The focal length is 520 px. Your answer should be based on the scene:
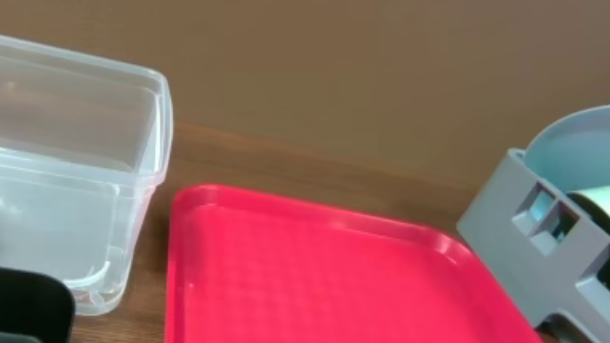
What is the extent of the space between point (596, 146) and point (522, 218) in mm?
89

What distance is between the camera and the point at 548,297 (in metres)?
0.477

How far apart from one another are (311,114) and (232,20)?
14.8 cm

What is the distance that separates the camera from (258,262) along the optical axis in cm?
41.7

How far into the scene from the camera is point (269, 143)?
63.7cm

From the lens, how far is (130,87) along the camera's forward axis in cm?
41.3

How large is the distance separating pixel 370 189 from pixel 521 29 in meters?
0.252

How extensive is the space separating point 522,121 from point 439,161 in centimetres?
11.2

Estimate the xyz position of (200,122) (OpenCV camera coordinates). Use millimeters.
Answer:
(-126, -58, 615)

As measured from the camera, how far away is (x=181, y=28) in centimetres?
55.7

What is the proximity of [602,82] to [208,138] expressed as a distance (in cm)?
49.2

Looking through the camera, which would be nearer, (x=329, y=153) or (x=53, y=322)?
(x=53, y=322)

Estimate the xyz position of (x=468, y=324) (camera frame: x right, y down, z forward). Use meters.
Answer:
(0.131, 0.125, 0.443)

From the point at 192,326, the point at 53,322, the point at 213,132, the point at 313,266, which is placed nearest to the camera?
the point at 53,322

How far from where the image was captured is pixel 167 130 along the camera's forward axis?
340 millimetres

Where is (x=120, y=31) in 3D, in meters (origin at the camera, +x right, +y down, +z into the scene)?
(-0.199, -0.151, 0.543)

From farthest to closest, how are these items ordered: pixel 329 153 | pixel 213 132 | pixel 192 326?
1. pixel 329 153
2. pixel 213 132
3. pixel 192 326

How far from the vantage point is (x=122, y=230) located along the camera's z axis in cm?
31.8

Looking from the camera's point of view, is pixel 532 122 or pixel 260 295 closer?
pixel 260 295

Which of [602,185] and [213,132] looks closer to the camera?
[602,185]

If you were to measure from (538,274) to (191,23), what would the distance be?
1.374 ft

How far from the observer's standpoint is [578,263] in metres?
0.458

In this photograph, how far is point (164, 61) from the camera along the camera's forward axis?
570mm
